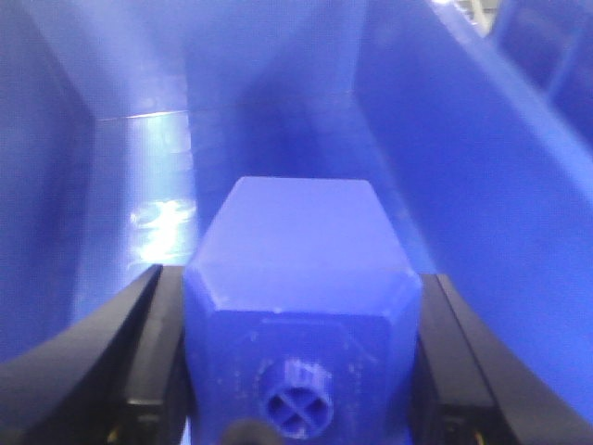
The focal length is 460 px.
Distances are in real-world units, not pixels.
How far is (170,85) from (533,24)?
1.120 ft

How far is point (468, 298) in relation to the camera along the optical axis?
31.7 cm

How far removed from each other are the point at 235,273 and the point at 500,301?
249 millimetres

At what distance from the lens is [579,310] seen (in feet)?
0.726

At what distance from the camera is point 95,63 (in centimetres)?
43.3

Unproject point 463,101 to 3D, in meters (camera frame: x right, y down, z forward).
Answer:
(0.114, -0.065, 0.294)

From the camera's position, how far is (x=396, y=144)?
40.4 centimetres

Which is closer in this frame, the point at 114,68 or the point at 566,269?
the point at 566,269

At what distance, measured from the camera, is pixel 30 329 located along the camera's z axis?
327mm

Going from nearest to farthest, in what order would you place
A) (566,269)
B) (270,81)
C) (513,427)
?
(513,427) < (566,269) < (270,81)

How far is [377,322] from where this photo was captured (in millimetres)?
74

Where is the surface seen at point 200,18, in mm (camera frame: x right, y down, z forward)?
(-77, -170, 422)

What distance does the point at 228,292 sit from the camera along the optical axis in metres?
0.078

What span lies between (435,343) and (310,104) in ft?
1.459

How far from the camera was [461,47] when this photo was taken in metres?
0.292

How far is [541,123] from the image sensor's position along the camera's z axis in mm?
244

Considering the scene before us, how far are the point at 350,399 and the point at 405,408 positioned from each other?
0.013 metres

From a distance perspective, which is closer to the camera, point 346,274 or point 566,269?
point 346,274

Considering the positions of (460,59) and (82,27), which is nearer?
(460,59)

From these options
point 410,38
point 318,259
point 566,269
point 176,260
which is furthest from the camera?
point 176,260

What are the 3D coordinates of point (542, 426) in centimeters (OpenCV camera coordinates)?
(3.6, 3.1, 6.4)

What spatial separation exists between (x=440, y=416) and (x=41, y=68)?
1.481 ft

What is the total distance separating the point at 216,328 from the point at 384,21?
1.231 feet
